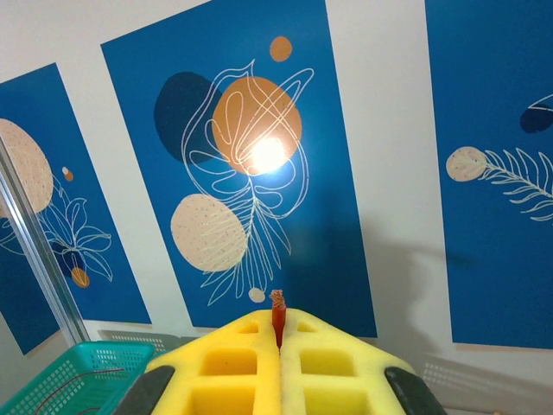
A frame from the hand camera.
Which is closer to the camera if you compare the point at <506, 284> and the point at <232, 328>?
The point at <232, 328> is the nearer one.
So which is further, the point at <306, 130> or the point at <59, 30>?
That's the point at <59, 30>.
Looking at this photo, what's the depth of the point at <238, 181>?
It's 61.2 centimetres away.
